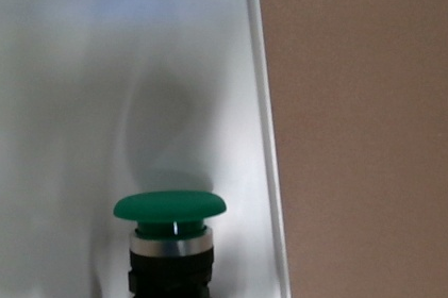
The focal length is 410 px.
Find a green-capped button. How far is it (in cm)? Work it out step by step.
Position in the image: (172, 213)
Opposite edges: (114, 214), (217, 214)
Span in the image = 217 - 114 = 103 px
Physical span ≈ 3.3 cm
Depth = focal length × physical span / span in the image = 410 × 3.3 / 103 = 13.1 cm
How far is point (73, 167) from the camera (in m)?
0.162
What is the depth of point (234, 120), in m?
0.163
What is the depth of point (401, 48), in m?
0.168
